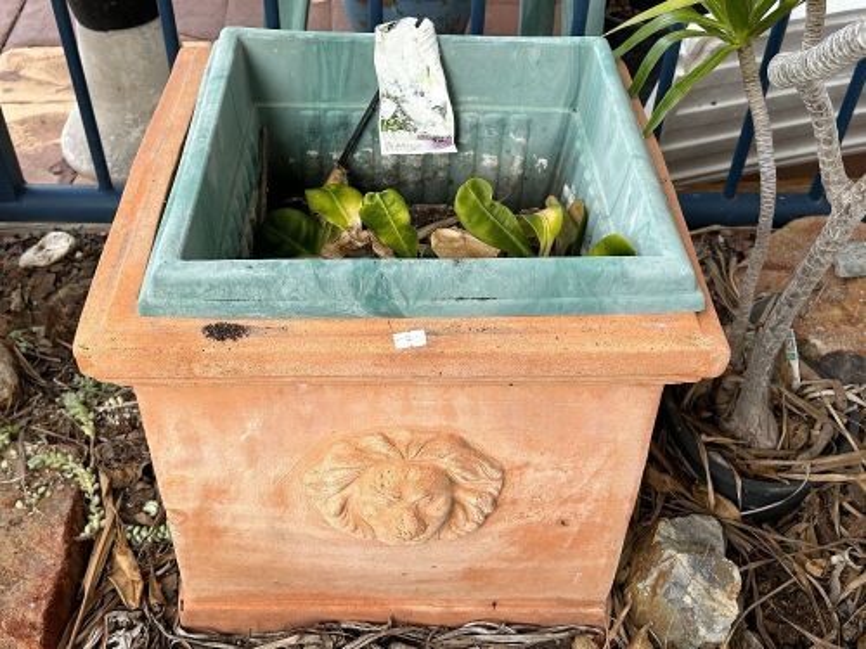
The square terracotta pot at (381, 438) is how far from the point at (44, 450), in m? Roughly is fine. 0.44 m.
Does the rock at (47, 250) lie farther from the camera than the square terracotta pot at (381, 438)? Yep.
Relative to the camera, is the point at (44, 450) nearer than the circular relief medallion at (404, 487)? Nope.
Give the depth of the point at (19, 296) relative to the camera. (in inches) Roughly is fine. 60 in.
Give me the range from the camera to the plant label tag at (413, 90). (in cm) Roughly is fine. 121 cm.
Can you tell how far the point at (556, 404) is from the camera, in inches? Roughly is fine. 42 in.
